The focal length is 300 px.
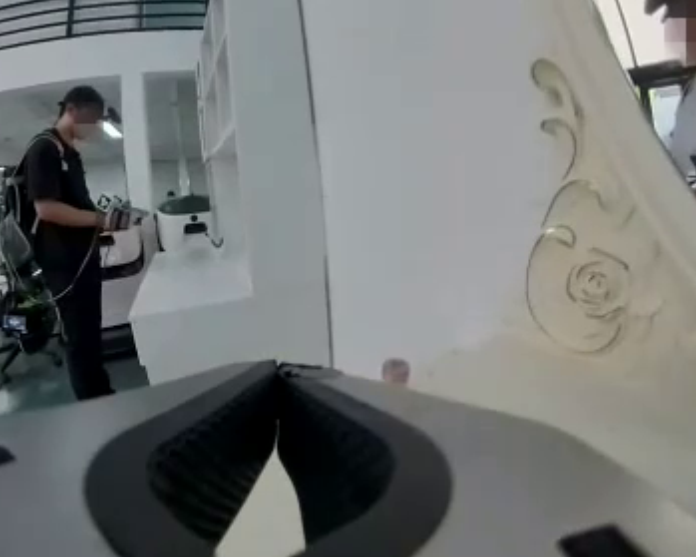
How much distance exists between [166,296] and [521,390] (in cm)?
90.1

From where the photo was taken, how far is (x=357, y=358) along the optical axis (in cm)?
87.3

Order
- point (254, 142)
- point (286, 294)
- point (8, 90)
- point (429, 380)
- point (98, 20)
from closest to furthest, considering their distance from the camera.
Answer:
point (429, 380) → point (254, 142) → point (286, 294) → point (8, 90) → point (98, 20)

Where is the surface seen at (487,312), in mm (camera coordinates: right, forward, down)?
(207, 453, 54)

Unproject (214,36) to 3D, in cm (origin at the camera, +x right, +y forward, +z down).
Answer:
(-46.4, 81.2, -89.2)

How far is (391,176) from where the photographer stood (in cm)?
58.0

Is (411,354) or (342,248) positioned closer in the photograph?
(411,354)

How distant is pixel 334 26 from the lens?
1.938ft

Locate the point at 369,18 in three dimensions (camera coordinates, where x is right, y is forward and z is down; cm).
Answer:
(7.2, 48.4, -52.0)

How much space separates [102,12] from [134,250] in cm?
254.7

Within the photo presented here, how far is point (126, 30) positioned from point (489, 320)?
343.9 centimetres

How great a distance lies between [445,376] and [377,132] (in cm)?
46.6

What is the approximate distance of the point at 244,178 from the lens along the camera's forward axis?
2.447 feet

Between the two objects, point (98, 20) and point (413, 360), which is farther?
point (98, 20)

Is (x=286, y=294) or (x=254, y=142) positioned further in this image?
(x=286, y=294)

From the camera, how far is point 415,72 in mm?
444

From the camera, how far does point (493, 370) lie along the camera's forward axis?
0.35 m

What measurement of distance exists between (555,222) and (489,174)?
5.13 inches

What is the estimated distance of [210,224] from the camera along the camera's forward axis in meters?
1.88

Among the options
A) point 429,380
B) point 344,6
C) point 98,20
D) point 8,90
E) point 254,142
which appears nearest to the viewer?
point 429,380

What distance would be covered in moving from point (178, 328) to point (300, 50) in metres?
0.90

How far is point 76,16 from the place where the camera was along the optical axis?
56.33 inches

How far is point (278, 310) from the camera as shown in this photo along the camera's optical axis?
89.8 cm
